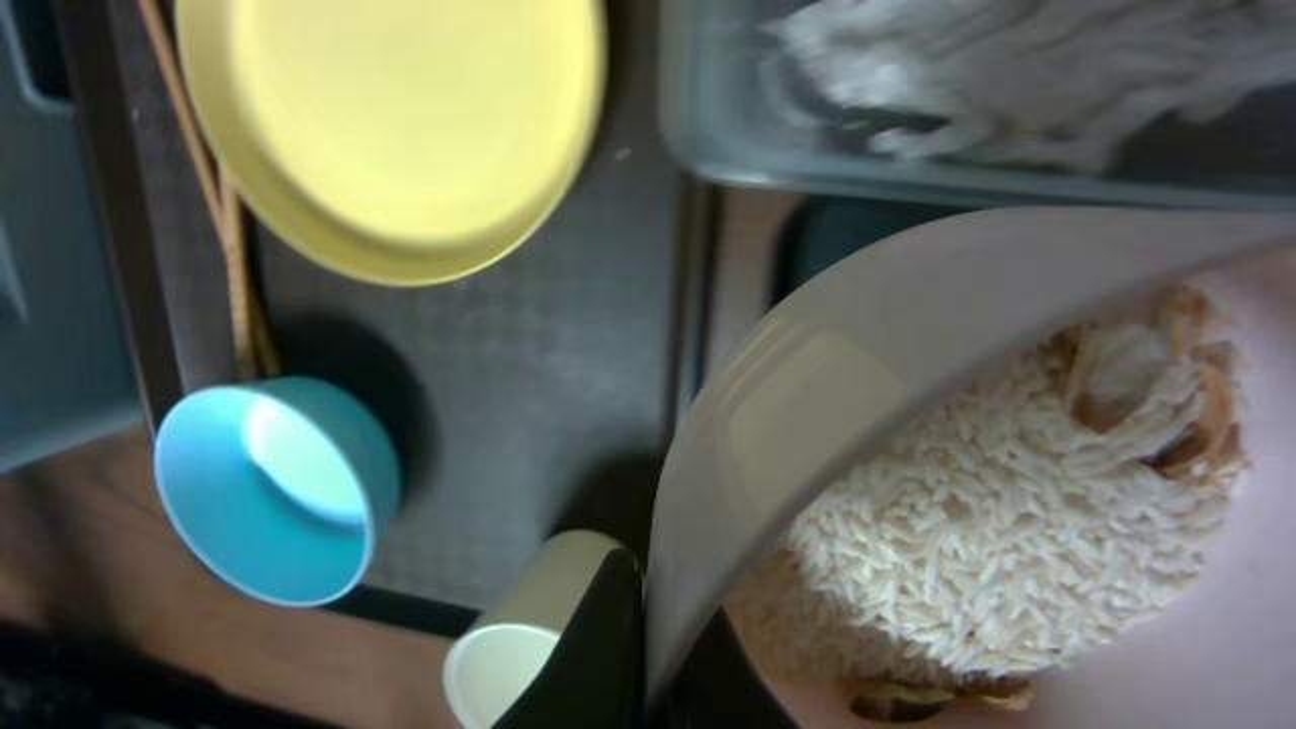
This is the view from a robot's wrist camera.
distance from camera to the blue bowl: 366mm.
the blue bowl - width: 124mm.
